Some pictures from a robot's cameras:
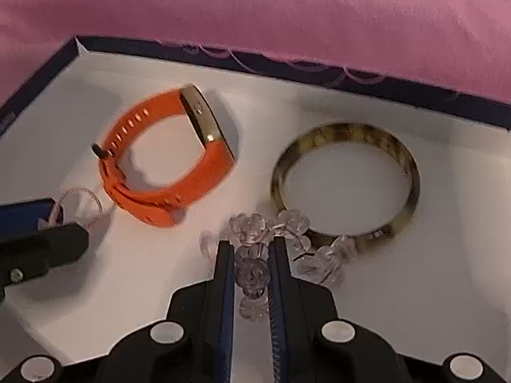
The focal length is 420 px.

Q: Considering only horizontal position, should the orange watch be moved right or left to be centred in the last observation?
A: right
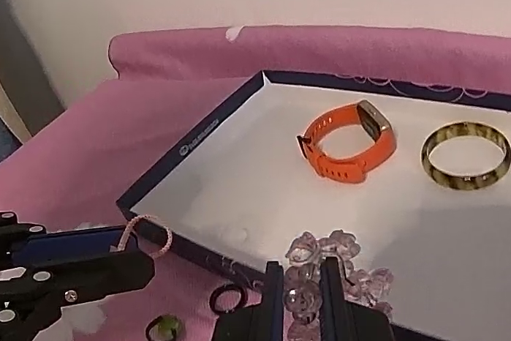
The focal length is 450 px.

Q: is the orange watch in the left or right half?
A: right
